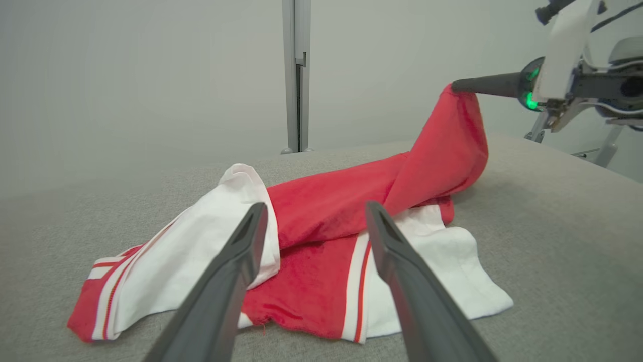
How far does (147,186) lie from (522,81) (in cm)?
44.7

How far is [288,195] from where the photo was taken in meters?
0.26

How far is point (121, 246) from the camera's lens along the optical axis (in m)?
0.22

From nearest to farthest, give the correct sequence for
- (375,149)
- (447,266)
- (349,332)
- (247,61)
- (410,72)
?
(349,332) → (447,266) → (375,149) → (247,61) → (410,72)

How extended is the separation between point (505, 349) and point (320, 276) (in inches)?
5.43

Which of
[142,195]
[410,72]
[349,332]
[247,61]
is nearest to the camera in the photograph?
[349,332]

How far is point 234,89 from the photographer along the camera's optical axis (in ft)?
2.02

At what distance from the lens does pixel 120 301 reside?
0.15 meters

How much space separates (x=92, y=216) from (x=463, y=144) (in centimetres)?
42.8

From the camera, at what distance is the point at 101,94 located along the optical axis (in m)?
0.53

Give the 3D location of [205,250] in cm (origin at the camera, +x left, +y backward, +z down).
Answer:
(8.8, -18.7, 4.5)

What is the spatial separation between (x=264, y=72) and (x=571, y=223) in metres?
0.65

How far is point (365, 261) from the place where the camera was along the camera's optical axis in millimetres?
211

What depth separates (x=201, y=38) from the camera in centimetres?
53.7

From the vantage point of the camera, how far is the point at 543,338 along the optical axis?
0.552 feet

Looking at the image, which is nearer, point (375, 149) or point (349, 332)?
point (349, 332)

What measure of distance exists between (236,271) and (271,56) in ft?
2.12

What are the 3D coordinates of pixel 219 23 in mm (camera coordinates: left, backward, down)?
(225, -534, -374)

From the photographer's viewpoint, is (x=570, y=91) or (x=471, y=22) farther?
(x=471, y=22)

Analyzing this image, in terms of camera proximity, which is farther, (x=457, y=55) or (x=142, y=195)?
(x=457, y=55)

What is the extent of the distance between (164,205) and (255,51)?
1.544 feet

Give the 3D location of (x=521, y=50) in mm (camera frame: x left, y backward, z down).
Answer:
(-658, -773, -465)

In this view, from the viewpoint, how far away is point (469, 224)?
0.26m
